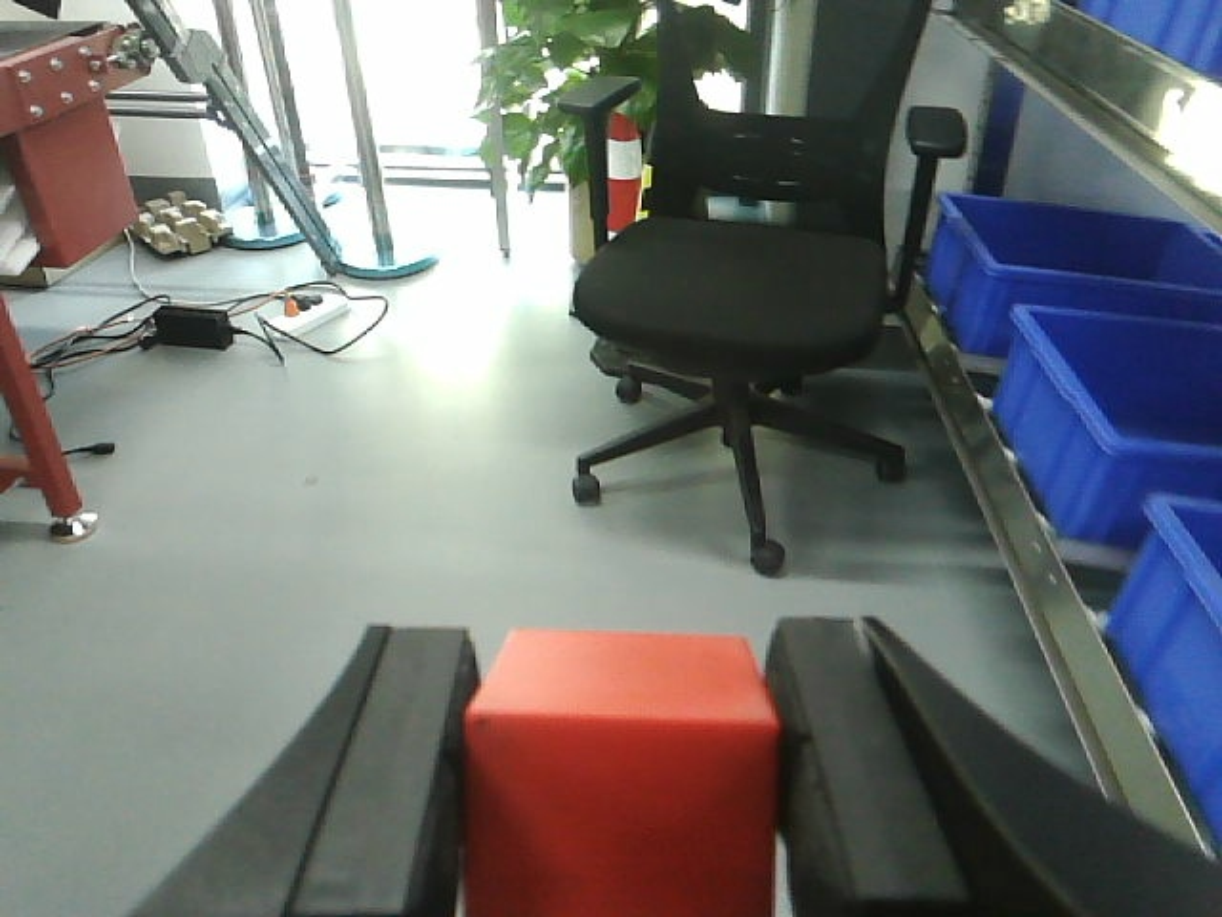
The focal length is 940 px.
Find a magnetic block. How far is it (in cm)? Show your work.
Position in the image: (623, 776)
Opposite edges: (466, 772), (778, 772)
Span in pixels = 778 − 466 = 312 px
Physical span ≈ 3.1 cm
Distance from the camera = focal length × physical span / span in pixels = 940 × 3.1 / 312 = 9.3 cm
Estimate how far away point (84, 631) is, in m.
1.51
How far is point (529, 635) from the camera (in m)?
0.11
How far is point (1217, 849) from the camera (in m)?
0.80
